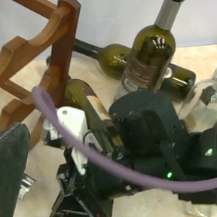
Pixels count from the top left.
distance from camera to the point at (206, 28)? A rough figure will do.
90 cm

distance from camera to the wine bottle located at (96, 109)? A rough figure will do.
58 cm

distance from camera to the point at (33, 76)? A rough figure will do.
70 cm

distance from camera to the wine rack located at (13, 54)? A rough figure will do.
36 cm

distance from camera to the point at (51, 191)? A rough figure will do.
54 cm

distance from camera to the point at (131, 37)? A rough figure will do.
82 cm

